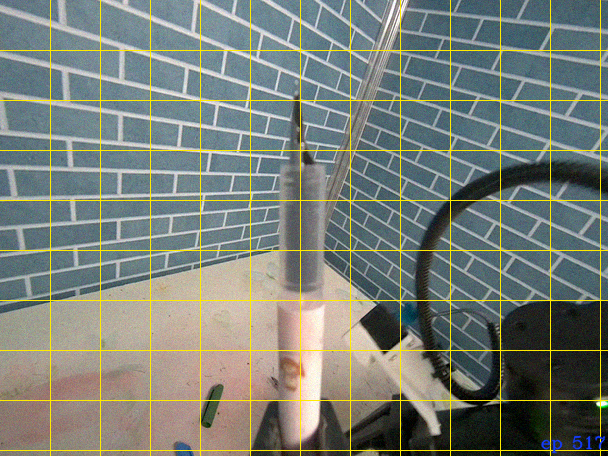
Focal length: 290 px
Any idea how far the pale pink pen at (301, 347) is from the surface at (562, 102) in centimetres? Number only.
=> 71.6
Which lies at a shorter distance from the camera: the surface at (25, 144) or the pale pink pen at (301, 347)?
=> pale pink pen at (301, 347)
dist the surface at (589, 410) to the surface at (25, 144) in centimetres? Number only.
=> 56.7
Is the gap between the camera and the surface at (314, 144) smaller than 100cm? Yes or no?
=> Yes
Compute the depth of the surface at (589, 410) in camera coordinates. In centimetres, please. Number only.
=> 13.0
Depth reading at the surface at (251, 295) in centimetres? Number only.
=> 63.0
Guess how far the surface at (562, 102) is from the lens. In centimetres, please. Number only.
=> 55.2
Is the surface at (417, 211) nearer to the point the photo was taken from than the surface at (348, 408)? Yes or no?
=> No
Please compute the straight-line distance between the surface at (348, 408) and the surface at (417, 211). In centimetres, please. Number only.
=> 47.1
